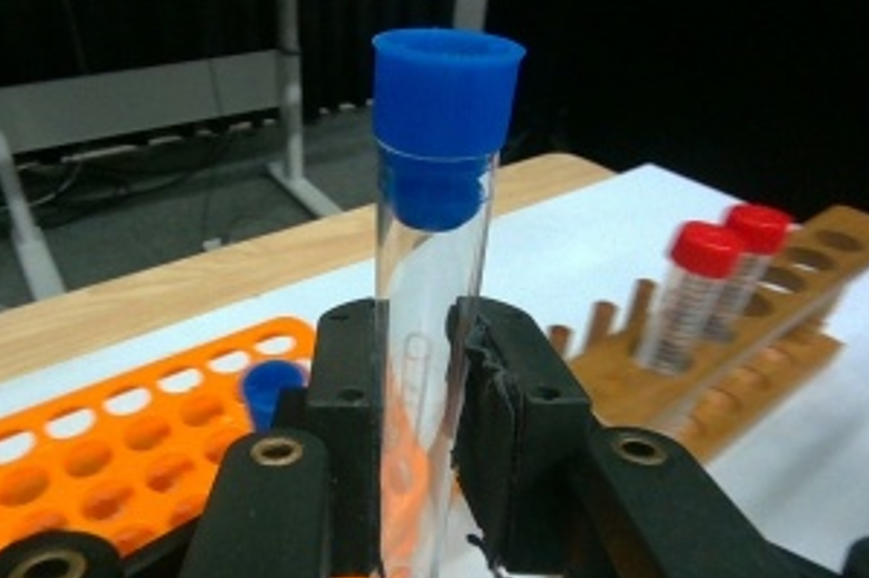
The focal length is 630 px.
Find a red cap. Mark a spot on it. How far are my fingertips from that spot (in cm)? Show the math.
Where the fingertips would meet: pixel (414, 374), depth ≈ 11.4 cm
Red cap: pixel (707, 248), depth ≈ 19.7 cm
Ahead = object depth - fingertip depth = 19.7 - 11.4 = 8.3 cm
Right of the fingertips ≈ 10.0 cm
Down from the fingertips ≈ -3.4 cm
Straight-line distance = √(ahead² + right² + down²) = √(8.3² + 10.0² + (-3.4)²) = 13.4 cm
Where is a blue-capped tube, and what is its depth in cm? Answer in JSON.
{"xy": [449, 71], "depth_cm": 5.4}
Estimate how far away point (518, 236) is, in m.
0.466
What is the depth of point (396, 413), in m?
0.082
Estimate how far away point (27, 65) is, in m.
1.666
